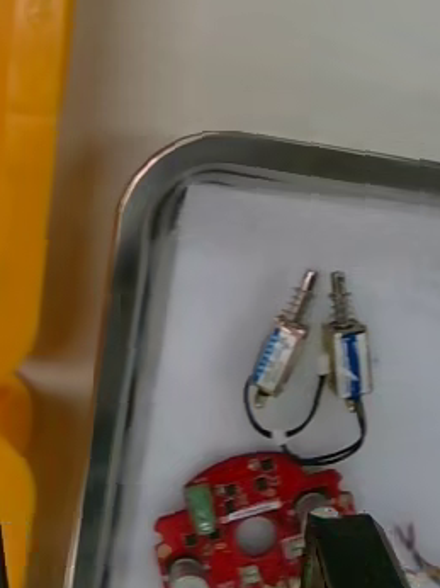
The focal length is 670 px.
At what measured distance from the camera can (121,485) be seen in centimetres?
29.8

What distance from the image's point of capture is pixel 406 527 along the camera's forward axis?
33.3cm

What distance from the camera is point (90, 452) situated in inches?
10.44

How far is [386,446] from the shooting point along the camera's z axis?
1.049 feet

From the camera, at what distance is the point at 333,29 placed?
26.7 cm

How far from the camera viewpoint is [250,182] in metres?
0.274

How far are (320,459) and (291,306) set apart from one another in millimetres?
73

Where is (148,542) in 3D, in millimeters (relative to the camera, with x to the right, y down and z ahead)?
(-32, 110, 309)

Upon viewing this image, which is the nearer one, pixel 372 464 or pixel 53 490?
pixel 53 490

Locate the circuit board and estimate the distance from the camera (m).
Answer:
[248, 554], 0.312 m

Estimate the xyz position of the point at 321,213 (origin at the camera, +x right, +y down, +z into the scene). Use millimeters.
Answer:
(43, -34, 284)

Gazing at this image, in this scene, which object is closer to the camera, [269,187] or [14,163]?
[14,163]

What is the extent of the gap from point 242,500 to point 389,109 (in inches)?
7.09

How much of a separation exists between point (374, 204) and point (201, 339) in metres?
0.093

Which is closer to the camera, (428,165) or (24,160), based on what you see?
(24,160)

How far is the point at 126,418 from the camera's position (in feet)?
0.951

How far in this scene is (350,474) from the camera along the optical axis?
0.320m

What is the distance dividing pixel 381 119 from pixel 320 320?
0.089m
